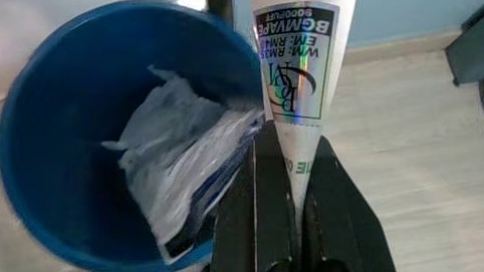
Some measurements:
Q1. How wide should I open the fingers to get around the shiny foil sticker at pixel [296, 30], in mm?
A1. 13 mm

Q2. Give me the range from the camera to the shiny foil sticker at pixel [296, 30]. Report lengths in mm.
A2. 69 mm

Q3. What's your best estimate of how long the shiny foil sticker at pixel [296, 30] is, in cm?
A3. 2.1 cm

